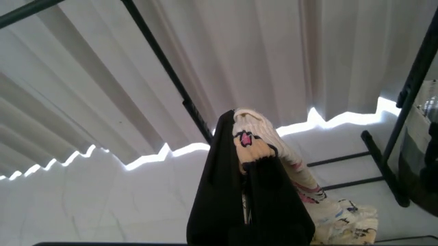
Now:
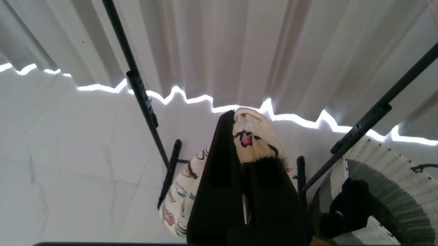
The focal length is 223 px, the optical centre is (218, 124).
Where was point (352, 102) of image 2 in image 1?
[393, 56]
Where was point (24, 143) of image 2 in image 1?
[108, 210]
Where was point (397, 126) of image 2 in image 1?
out of view
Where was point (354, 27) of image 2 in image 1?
out of view
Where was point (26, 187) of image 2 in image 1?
out of view
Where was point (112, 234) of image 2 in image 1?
out of view
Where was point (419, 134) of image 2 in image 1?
out of view
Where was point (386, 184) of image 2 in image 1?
out of view
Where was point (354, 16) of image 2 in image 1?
out of view
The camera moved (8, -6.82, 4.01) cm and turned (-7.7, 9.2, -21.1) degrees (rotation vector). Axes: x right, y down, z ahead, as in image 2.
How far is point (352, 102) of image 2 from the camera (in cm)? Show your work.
Match in image 1: (393, 56)
Lens distortion: small
Corrected for the turn = (393, 56) rotated by (7.7, -9.2, 21.1) degrees = (362, 89)
Disparity in y = 89 - 102 = -13 px
Pixels from centre = 89 - 124 = -35 px
Depth = (focal length × move down - pixels from centre × move ahead) / disparity = (223 × (-6.82) - (-35) × 4.01) / (-13) = (-1520.86 - (-140.35)) / (-13) = -1380.51 / (-13) = 106.2 cm
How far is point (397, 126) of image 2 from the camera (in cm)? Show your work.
Match in image 1: out of view, so can't triangulate
Depth ≈ 115.9 cm
